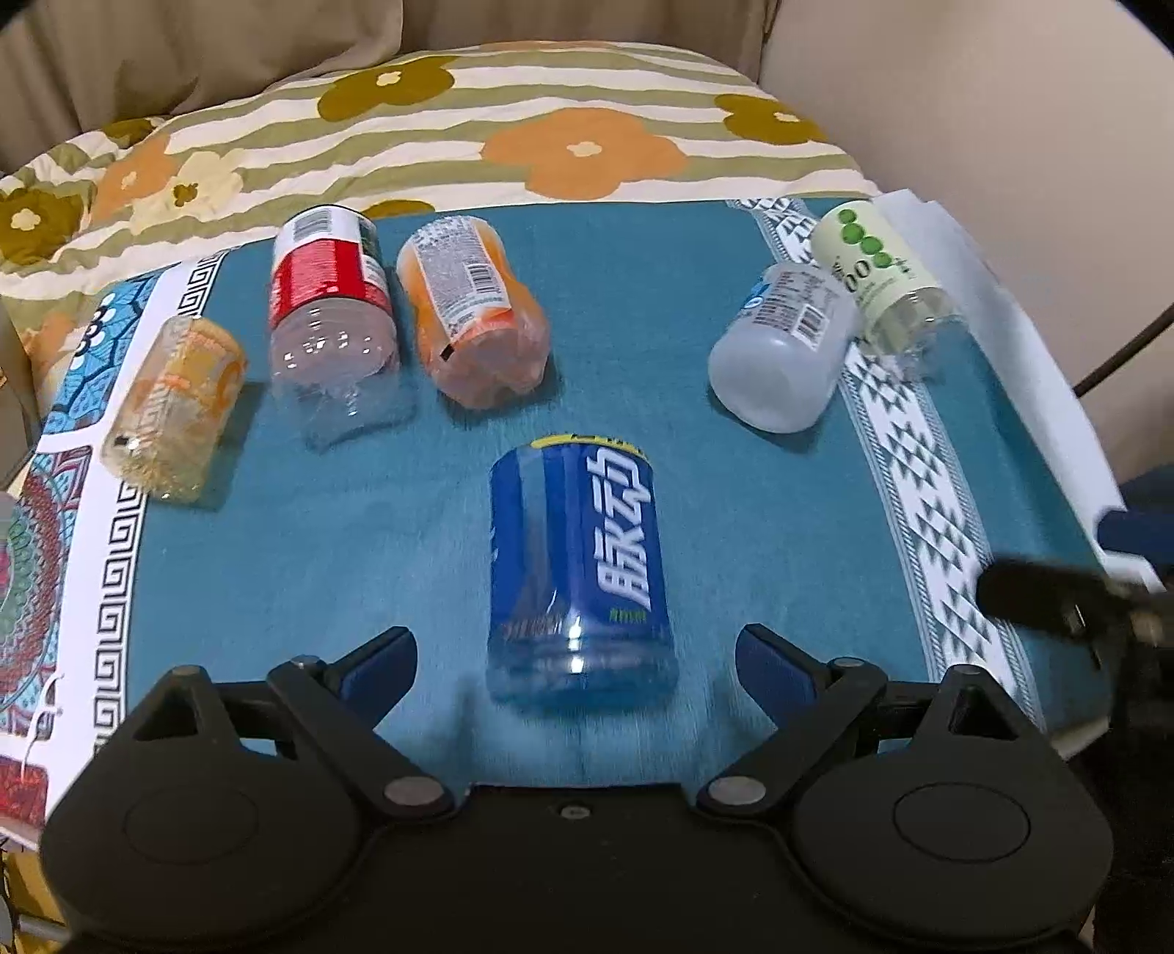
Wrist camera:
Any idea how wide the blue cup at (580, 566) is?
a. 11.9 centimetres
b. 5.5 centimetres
b.
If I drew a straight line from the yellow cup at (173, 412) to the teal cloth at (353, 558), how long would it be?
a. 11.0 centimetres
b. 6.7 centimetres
a.
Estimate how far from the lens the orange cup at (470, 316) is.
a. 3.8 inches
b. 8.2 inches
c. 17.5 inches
b.
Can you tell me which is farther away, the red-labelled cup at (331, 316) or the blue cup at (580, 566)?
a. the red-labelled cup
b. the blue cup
a.
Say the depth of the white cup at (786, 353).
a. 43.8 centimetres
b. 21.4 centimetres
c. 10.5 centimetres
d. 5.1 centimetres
b.
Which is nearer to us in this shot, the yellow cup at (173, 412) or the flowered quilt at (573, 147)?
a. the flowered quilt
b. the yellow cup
b.
